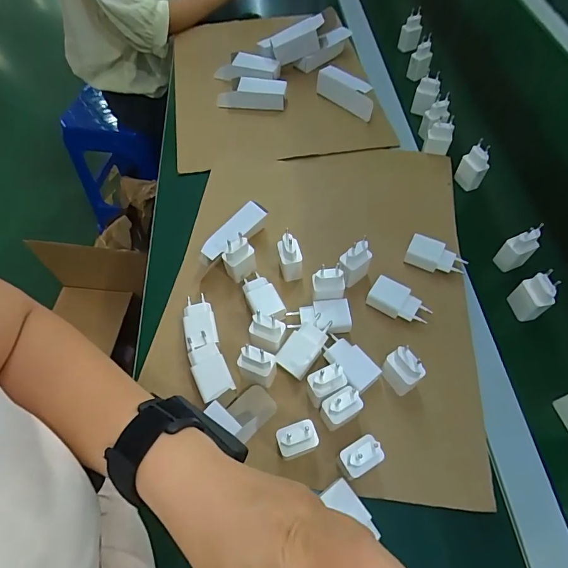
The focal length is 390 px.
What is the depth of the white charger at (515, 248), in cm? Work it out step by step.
Edge pixels: (542, 223), (500, 270)
Real span: about 8.8 cm
Span in the image = sqrt((542 - 500)^2 + (270 - 223)^2) = 63 px
Distance = focal length * real span / span in the image = 390 * 8.8 / 63 = 54.5 cm
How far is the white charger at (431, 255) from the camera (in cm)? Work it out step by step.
Edge pixels: (410, 242), (466, 263)
Real span: about 8.4 cm
Span in the image = sqrt((466 - 410)^2 + (263 - 242)^2) = 60 px
Distance = focal length * real span / span in the image = 390 * 8.4 / 60 = 54.6 cm
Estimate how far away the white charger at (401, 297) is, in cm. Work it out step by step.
Edge pixels: (368, 291), (427, 322)
Real span: about 8.5 cm
Span in the image = sqrt((427 - 368)^2 + (322 - 291)^2) = 67 px
Distance = focal length * real span / span in the image = 390 * 8.5 / 67 = 49.5 cm
